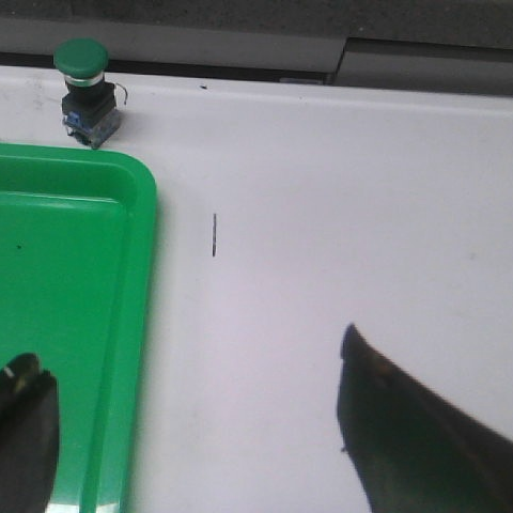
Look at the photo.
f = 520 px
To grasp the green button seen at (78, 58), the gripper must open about 4 cm.
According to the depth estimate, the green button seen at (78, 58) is 37 cm from the camera.
